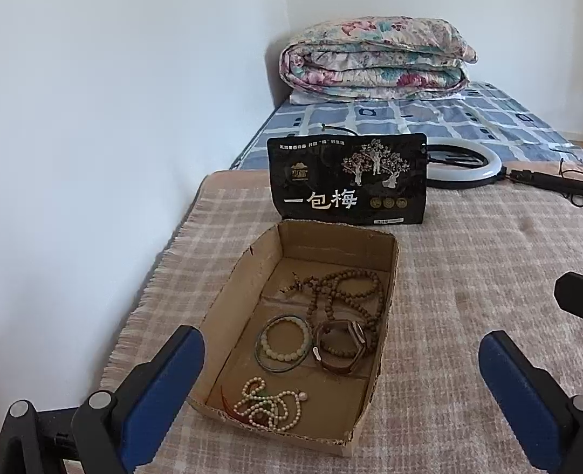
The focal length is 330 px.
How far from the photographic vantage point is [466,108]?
999 millimetres

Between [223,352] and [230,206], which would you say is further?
[230,206]

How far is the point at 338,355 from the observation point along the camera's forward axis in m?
0.330

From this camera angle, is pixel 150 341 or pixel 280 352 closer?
pixel 280 352

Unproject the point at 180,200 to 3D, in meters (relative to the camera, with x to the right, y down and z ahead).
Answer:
(-0.212, -0.068, 0.606)

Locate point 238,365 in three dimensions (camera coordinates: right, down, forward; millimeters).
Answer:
(-61, 138, 338)

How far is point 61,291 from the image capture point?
12.70 inches

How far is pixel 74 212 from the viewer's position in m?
0.350

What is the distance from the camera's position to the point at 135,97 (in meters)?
0.452

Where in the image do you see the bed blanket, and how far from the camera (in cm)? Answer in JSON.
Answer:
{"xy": [472, 274], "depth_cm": 38.9}

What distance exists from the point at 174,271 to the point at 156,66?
351 mm

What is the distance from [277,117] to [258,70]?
7.27 inches

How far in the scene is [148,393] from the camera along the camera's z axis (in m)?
0.072

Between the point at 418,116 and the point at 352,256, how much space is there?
0.755m

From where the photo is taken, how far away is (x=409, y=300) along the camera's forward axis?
380 mm

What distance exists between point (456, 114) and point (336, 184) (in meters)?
0.742

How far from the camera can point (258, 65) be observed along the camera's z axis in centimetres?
102.2

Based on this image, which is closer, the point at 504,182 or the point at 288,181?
the point at 288,181
